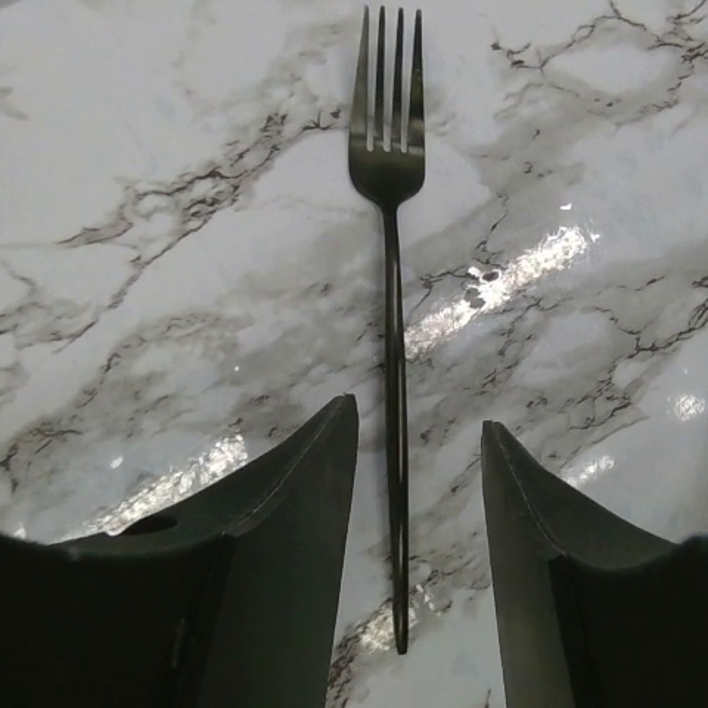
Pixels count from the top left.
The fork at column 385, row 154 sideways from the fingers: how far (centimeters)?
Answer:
1.2 cm to the left
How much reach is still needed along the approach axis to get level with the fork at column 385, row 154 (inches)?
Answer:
4.1 in
